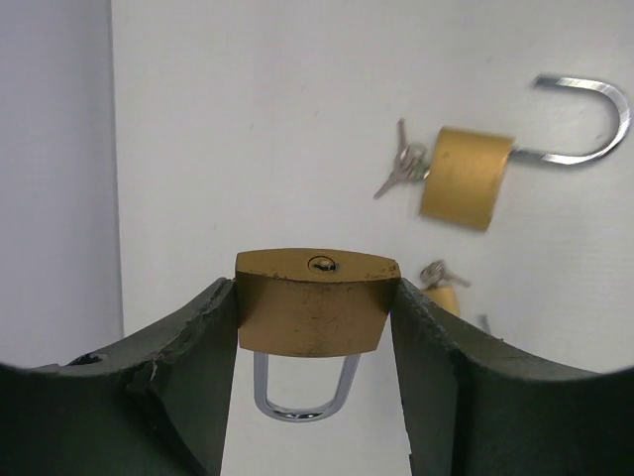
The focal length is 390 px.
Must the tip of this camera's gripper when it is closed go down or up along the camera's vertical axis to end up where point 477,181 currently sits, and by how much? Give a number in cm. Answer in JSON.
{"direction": "up", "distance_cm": 6.0}

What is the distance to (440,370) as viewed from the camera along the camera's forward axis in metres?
0.084

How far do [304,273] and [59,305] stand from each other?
1.603 ft

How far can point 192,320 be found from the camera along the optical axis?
3.89 inches

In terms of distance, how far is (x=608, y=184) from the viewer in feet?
0.806

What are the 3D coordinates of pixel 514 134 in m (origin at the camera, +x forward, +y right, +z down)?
(0.270, 0.138, -0.075)

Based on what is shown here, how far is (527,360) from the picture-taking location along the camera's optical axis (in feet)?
0.241

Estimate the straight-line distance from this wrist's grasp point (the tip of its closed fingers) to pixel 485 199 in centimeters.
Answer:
17.5

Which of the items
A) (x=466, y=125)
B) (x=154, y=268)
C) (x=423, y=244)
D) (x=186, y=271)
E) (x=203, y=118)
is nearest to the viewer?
(x=466, y=125)

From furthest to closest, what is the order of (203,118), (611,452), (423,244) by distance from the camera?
(203,118), (423,244), (611,452)

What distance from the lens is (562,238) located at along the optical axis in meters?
0.261

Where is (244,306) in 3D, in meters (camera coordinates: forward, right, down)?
(0.135, -0.026, 0.023)

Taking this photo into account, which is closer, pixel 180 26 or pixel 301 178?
pixel 301 178

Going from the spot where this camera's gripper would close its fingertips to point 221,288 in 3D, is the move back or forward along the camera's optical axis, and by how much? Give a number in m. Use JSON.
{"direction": "back", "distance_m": 0.021}

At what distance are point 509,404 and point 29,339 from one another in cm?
56.4

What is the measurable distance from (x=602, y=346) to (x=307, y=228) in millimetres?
242

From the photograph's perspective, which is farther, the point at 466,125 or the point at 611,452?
the point at 466,125

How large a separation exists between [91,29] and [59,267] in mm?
307

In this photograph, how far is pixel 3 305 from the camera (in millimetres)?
439

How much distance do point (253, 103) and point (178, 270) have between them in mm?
215

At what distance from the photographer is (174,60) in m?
0.437

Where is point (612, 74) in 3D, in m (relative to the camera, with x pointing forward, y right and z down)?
(0.240, 0.184, -0.104)

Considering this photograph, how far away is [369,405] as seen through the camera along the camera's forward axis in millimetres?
348

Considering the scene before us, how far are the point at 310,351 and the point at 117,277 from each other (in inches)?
19.51

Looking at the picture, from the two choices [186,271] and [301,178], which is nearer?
[301,178]

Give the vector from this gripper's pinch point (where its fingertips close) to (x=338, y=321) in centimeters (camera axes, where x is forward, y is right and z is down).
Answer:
(-1.4, 0.7, 1.0)

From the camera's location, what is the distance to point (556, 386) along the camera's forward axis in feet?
0.140
